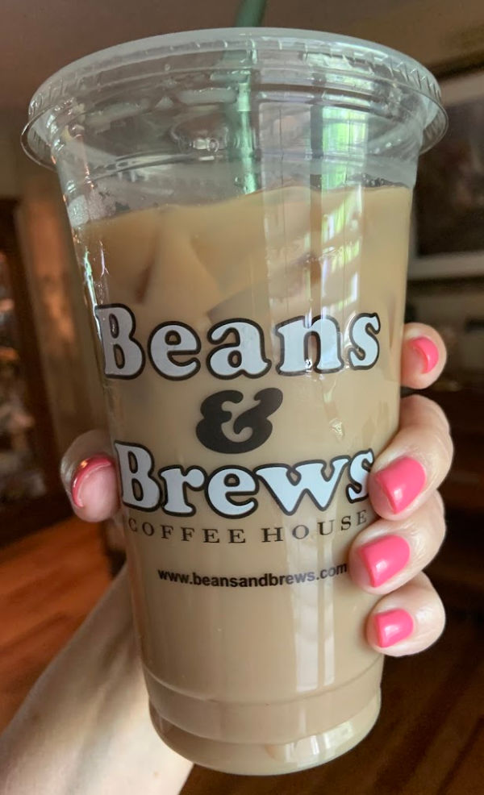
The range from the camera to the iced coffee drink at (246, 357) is 0.220 m.
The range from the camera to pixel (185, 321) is 0.223 m.
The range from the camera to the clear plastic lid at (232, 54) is 0.216 m.
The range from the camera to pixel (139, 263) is 0.227 m.
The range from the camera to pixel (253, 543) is 0.230 m.
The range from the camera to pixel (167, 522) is 0.236 m.
